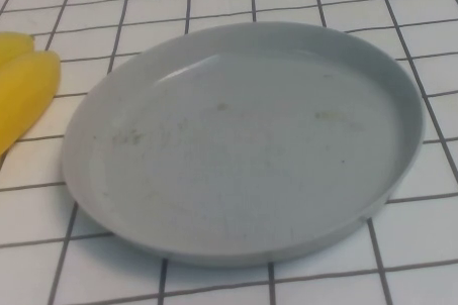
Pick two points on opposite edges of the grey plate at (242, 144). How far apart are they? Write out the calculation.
Real size ~ 18.4 cm
Opposite edges: (64, 144), (420, 144)
Size in the image = 420 - 64 = 356 px
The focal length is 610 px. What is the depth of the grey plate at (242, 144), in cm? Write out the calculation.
Distance from the camera = focal length * real size / size in the image = 610 * 18.4 / 356 = 31.5 cm
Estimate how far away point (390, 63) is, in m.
0.361
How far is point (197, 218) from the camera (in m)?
0.298
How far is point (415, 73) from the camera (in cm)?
38.5
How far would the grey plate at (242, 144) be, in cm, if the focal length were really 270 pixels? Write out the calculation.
Distance from the camera = focal length * real size / size in the image = 270 * 18.4 / 356 = 14.0 cm
